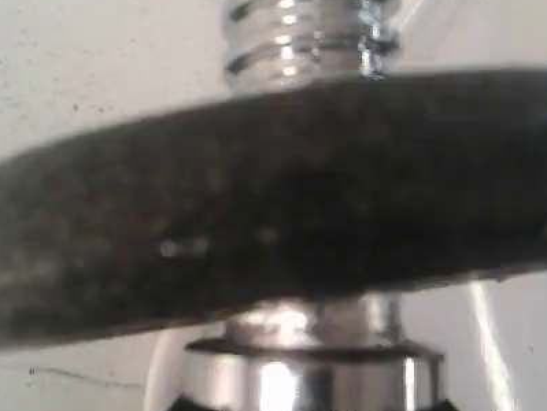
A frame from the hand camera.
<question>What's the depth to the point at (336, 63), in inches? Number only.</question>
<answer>3.1</answer>
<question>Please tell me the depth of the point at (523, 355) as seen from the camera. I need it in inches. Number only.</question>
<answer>8.1</answer>
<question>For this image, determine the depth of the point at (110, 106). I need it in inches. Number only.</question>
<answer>6.1</answer>
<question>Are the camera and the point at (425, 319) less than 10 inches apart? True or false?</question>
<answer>true</answer>
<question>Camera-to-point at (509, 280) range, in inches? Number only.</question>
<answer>8.4</answer>
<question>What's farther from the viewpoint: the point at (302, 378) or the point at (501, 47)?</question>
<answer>point at (501, 47)</answer>
